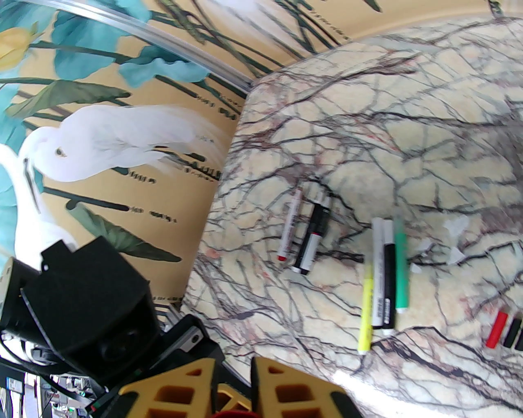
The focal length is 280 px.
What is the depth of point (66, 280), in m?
0.078
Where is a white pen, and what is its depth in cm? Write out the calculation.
Pixel: (286, 243)
Edges: (281, 261), (299, 187)
Size in pixels = √((299 − 281)² + (261 − 187)²) = 76 px
True size ≈ 13.3 cm
Depth = focal length × true size / size in pixels = 280 × 13.3 / 76 = 49.0 cm
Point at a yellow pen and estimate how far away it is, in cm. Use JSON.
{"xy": [365, 328], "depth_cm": 28.4}
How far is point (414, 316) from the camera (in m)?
0.248
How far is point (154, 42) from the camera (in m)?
0.660
